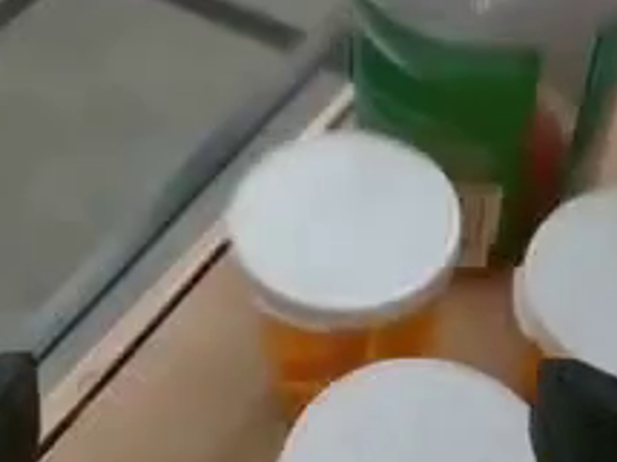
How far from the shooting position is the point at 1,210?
1518 mm

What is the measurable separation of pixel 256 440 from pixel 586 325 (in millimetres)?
89

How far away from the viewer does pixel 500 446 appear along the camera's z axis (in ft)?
0.492

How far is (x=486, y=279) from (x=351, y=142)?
0.073 metres

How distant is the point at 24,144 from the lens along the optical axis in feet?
5.272

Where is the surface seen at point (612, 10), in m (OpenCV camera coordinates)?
(0.057, -0.042, 0.183)

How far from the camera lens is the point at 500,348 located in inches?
9.15

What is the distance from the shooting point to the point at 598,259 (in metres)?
0.170

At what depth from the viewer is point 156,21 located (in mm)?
1792

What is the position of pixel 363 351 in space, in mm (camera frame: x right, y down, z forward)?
(10, 24, 186)

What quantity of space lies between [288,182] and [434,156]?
4.0 centimetres

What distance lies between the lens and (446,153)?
0.674ft

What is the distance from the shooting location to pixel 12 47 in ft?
5.789

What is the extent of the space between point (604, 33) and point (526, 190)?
4.4 cm

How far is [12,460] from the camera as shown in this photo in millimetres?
90

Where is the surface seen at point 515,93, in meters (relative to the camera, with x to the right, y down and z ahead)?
(0.041, -0.028, 0.191)
